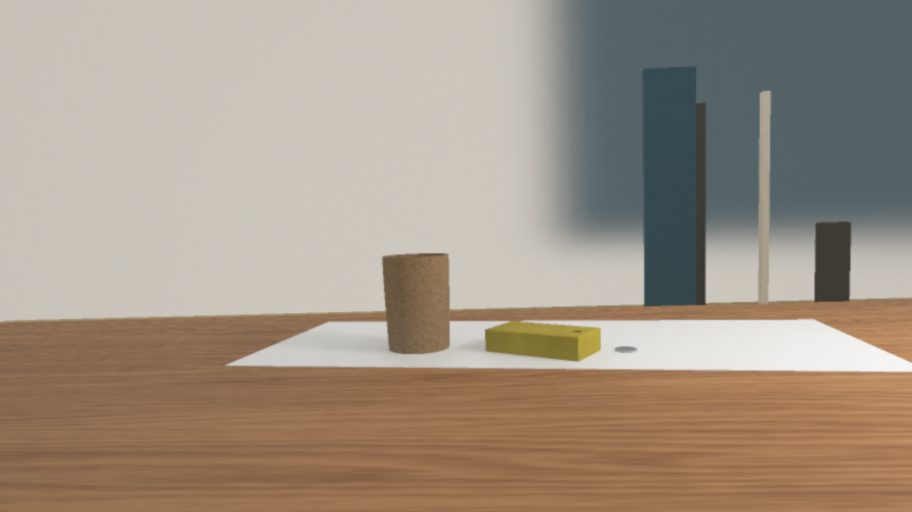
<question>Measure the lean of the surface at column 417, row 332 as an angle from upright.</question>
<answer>2°.</answer>
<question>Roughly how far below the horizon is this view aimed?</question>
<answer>3°.</answer>
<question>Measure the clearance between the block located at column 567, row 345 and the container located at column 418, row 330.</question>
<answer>42 millimetres.</answer>
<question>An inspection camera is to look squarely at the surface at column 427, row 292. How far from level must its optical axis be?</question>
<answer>1°.</answer>
